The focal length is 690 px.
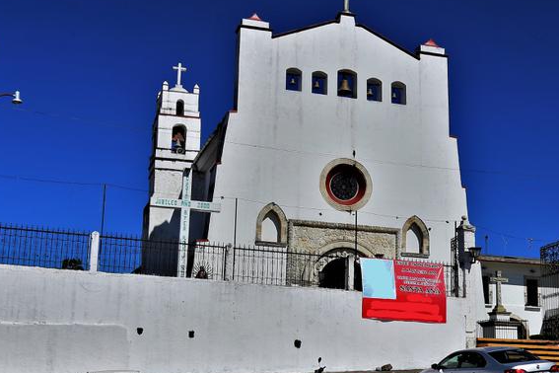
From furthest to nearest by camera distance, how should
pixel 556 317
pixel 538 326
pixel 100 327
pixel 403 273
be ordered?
pixel 538 326 → pixel 556 317 → pixel 403 273 → pixel 100 327

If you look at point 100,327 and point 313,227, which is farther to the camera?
point 313,227

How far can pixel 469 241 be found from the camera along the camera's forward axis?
904 inches

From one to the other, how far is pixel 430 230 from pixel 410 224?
729mm

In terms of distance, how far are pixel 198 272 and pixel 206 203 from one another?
3.44 m

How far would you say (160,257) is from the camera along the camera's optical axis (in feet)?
57.3

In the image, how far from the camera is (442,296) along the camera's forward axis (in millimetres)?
19068

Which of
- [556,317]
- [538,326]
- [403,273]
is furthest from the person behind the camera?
[538,326]

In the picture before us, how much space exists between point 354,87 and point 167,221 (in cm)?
1016

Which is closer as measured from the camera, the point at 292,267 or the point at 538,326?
the point at 292,267

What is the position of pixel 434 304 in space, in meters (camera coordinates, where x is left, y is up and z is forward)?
(-4.24, -3.23, 18.92)

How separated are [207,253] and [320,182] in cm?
603

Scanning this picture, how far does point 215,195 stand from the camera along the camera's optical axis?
73.0 feet

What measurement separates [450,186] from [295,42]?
7.47m

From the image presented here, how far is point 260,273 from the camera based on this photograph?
19168mm

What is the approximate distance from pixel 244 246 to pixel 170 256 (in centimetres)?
441

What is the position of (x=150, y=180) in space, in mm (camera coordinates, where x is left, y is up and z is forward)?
(6389, 316, 34135)

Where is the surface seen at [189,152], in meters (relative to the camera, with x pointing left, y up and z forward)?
(4.34, 1.64, 33.40)

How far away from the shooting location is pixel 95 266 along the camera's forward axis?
52.4 ft

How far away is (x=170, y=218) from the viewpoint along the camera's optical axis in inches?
1159

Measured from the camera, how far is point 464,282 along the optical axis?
1994cm

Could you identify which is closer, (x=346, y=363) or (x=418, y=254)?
(x=346, y=363)

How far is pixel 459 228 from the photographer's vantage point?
21.4 meters
